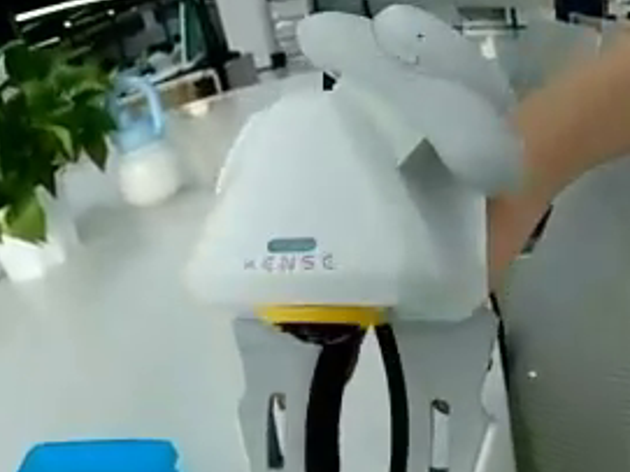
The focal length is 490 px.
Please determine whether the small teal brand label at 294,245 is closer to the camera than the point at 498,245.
Yes
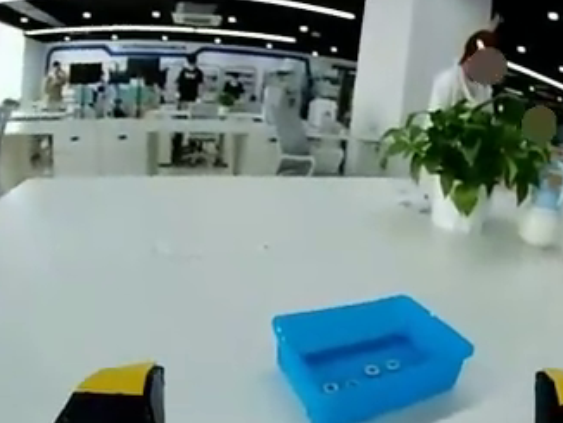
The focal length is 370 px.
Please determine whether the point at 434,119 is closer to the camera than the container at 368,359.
No
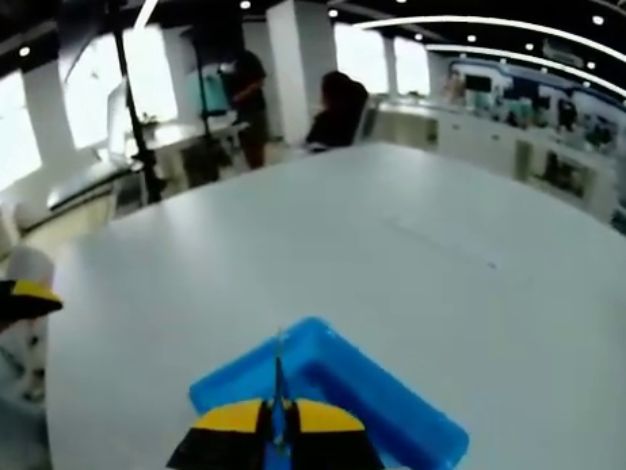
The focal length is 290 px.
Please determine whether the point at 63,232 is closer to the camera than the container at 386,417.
No
